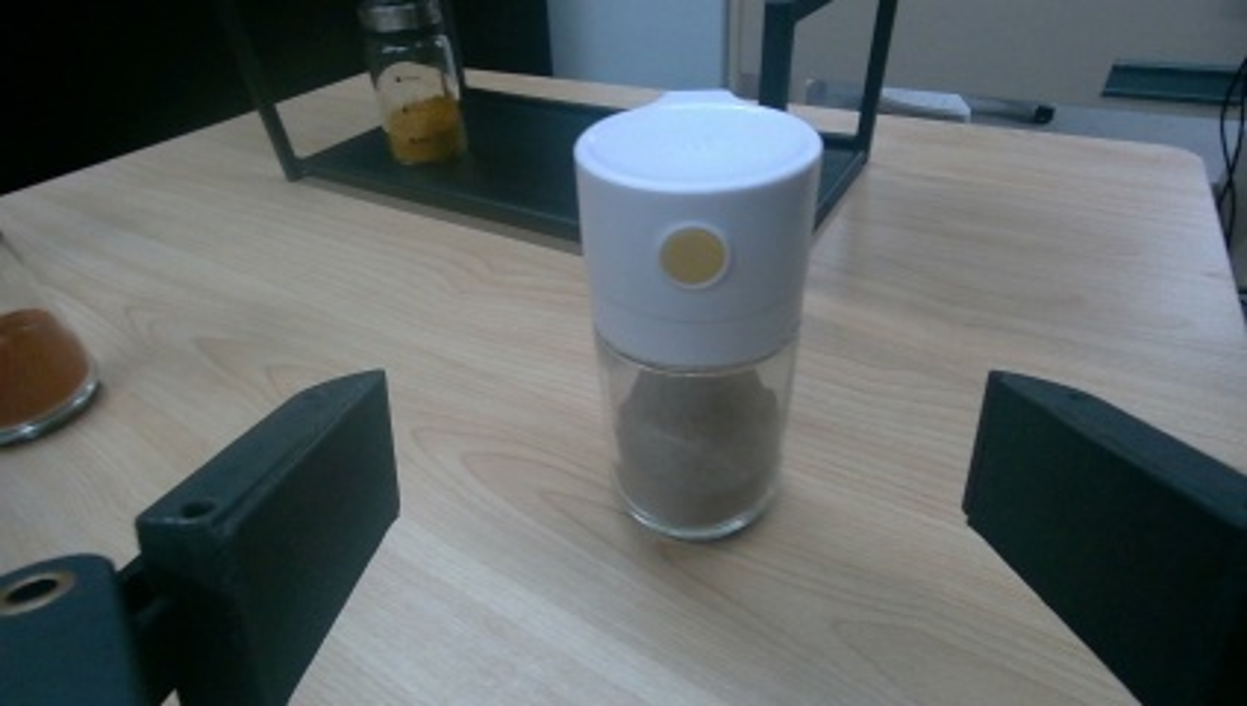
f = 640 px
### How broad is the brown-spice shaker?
Approximately 6 cm.

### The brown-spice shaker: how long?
Approximately 15 cm.

